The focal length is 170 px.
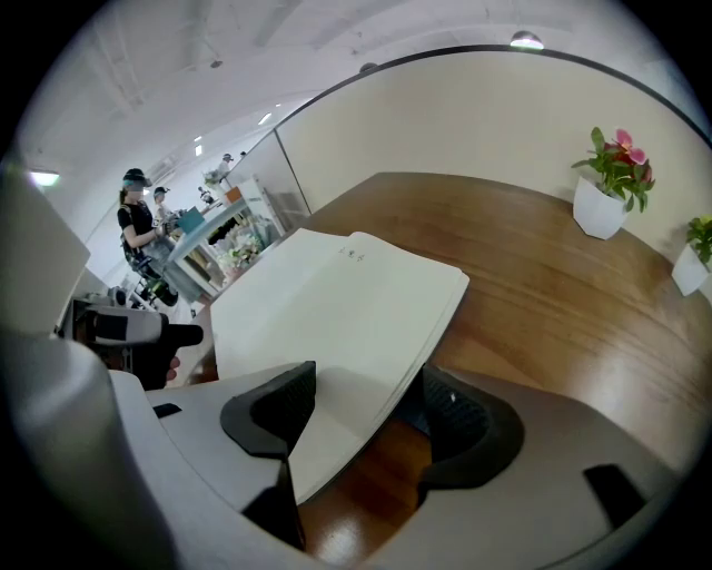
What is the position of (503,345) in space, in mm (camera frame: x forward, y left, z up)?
(95, -99, -46)

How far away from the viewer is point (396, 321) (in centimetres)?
12.0

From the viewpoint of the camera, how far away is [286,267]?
0.696ft

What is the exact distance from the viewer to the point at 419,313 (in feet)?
0.391

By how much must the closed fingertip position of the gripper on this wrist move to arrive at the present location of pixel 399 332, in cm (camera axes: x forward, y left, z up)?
(0.9, -3.2, 1.7)

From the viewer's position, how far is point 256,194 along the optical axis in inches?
27.41

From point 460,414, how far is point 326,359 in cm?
8.4

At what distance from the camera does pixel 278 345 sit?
117 mm

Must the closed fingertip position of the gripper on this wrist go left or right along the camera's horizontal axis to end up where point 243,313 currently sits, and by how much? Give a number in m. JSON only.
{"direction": "left", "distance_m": 0.121}

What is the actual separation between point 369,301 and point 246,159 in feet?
4.605

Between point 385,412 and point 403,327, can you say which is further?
point 403,327

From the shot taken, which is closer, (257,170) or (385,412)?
(385,412)

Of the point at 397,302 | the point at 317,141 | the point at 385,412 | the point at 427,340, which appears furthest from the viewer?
the point at 317,141

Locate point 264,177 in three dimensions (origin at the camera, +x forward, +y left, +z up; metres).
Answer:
(0.897, 0.655, 0.680)

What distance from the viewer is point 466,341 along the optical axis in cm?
10.6

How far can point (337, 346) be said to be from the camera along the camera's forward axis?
0.108m

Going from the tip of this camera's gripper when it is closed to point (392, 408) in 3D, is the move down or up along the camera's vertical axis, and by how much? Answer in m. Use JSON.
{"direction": "down", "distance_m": 0.022}

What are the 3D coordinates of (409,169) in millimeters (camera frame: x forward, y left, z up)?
(365, -113, 278)

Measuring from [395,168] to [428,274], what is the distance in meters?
0.381

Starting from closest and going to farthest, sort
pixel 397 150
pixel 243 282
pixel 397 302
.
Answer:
pixel 397 302 < pixel 243 282 < pixel 397 150

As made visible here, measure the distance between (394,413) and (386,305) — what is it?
7.6cm

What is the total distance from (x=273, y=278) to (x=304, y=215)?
832 mm

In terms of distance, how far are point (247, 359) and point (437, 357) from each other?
5.87 inches

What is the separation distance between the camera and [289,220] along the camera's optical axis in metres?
1.101

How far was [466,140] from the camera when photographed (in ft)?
0.779

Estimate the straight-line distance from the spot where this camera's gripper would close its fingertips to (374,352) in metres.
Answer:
0.015

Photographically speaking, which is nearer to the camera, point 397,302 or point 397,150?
point 397,302
